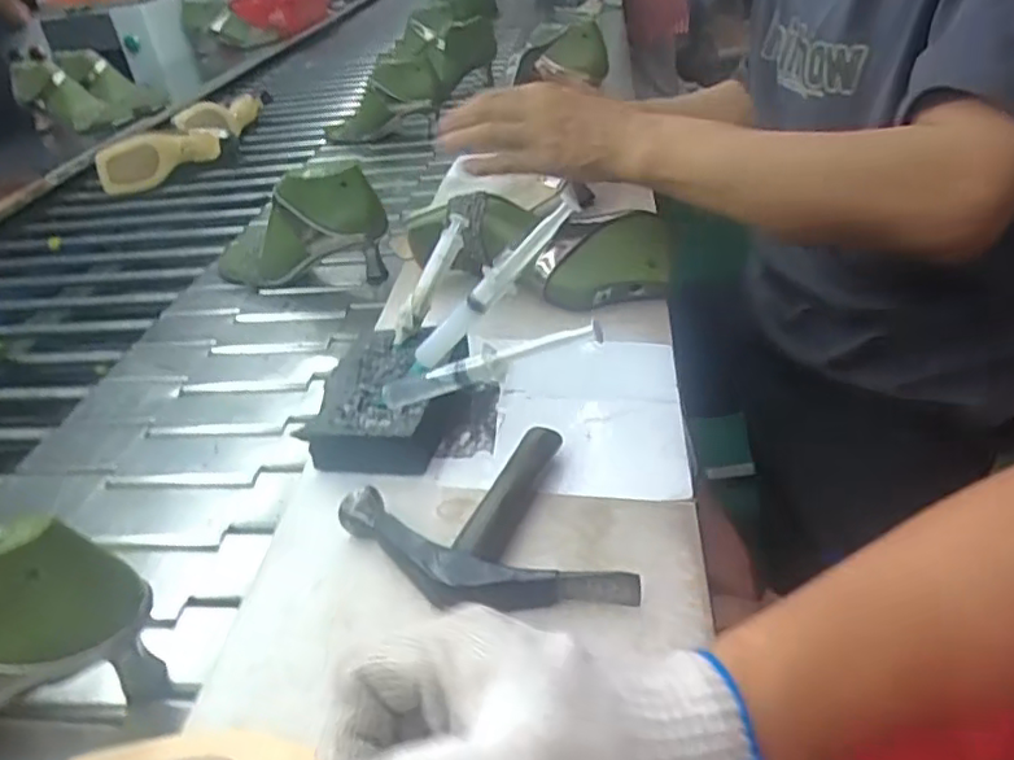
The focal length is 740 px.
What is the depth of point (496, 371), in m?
0.457
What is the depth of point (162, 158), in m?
1.208
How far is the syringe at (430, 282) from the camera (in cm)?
55.7
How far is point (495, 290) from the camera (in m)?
0.465
